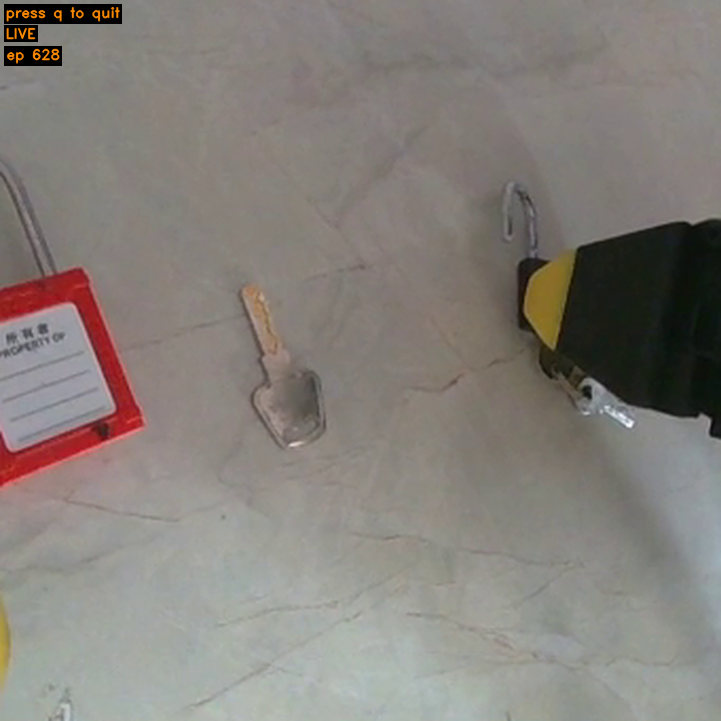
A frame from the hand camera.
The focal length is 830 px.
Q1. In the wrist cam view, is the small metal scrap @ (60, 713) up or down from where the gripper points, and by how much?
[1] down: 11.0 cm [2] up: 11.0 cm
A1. [1]

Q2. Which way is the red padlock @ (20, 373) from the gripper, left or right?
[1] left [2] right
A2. [1]

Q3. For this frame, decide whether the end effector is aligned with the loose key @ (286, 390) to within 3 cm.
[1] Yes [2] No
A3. [2]

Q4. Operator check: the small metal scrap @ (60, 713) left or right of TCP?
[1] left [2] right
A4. [1]

